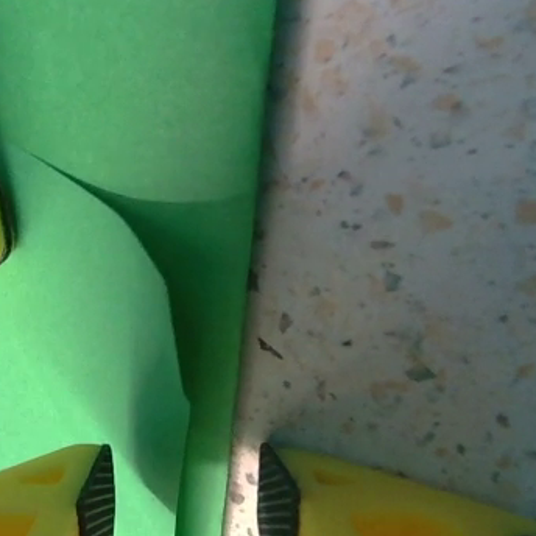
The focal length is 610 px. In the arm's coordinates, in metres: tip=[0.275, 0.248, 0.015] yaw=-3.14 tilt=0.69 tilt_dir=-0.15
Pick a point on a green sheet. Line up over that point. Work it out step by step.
Green sheet: pixel (74, 16)
Where the gripper would land: (213, 451)
Gap right in the picture ≈ -0.023 m
Gap up in the picture ≈ 0.065 m
Picture right, in the arm's axes = (cos(yaw), sin(yaw)) = (cos(-3.14), sin(-3.14)) = (-1.000, -0.002)
Picture up, in the arm's axes = (-sin(yaw), cos(yaw)) = (0.002, -1.000)
Move = gap right * picture right + gap up * picture up = -0.023 * (-1.000, -0.002) + 0.065 * (0.002, -1.000) = (0.023, -0.065) m
Target = tip + move = (0.275, 0.248) + (0.023, -0.065) = (0.298, 0.183) m
Length of the move = sqrt(0.023^2 + (-0.065)^2) = 0.069 m
Lined up before the move (within 0.02 m)? 0.069 >= 0.02, so no
